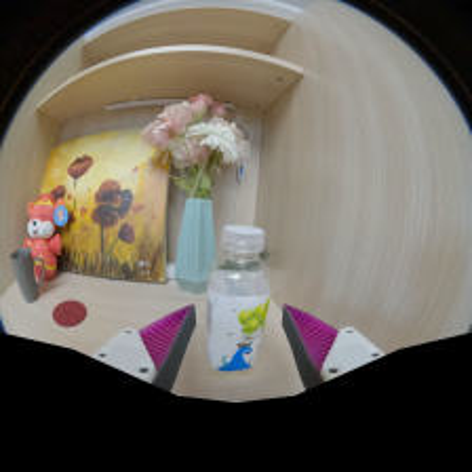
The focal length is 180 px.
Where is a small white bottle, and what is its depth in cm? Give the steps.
Position in the image: (239, 291)
Edge pixels: (209, 299), (268, 299)
Apparent size = 268 − 209 = 59 px
Real size ≈ 5.5 cm
Distance from the camera = focal length × real size ÷ apparent size = 180 × 5.5 ÷ 59 = 16.8 cm
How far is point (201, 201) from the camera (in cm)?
35.2
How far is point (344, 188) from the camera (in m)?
0.20
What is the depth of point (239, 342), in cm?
16.5
